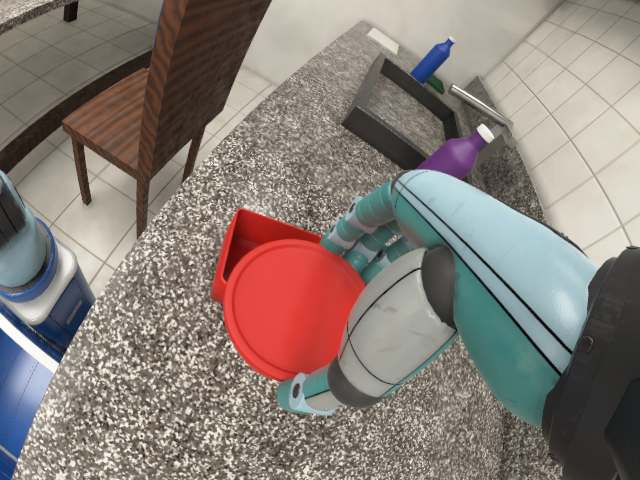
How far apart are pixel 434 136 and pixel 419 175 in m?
1.209

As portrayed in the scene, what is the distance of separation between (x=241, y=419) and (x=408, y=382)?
321mm

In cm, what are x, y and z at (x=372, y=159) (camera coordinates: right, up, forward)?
(14.5, 22.3, 81.1)

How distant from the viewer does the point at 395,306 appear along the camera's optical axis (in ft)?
0.285

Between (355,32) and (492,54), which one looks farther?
(492,54)

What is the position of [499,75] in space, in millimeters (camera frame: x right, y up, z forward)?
(1253, 1149, 1640)

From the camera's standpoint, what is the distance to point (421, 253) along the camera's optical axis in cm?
9.1

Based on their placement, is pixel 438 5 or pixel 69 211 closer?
pixel 69 211

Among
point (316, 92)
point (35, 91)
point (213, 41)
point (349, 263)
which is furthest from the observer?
point (35, 91)

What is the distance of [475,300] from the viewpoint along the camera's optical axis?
0.067 meters

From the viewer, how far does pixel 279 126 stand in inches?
26.83

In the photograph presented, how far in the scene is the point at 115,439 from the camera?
0.838ft

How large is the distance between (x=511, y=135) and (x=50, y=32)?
130.88 inches

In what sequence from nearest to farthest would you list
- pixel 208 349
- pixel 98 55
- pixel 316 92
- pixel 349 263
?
pixel 349 263
pixel 208 349
pixel 316 92
pixel 98 55

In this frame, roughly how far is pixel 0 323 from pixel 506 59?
2795 millimetres

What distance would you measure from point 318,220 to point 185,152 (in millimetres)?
1353

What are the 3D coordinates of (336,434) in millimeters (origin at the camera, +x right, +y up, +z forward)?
(26, -301, 403)

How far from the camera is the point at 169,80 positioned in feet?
1.902

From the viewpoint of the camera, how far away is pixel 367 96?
0.831 m

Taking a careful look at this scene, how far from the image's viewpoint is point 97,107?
840 mm

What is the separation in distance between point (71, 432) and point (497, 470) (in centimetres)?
86.3

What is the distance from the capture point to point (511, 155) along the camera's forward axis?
44.57 inches

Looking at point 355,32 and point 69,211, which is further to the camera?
point 355,32
